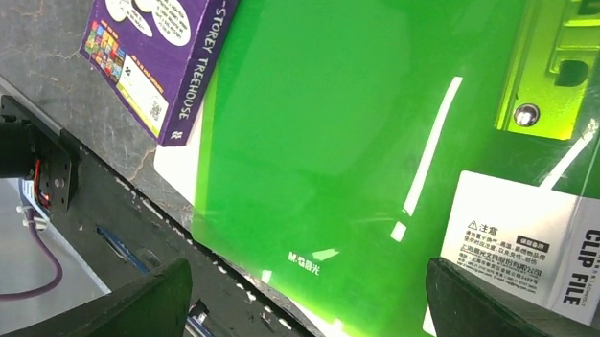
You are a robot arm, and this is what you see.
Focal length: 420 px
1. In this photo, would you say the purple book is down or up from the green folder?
up
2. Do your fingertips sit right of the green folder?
no
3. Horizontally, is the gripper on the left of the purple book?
no
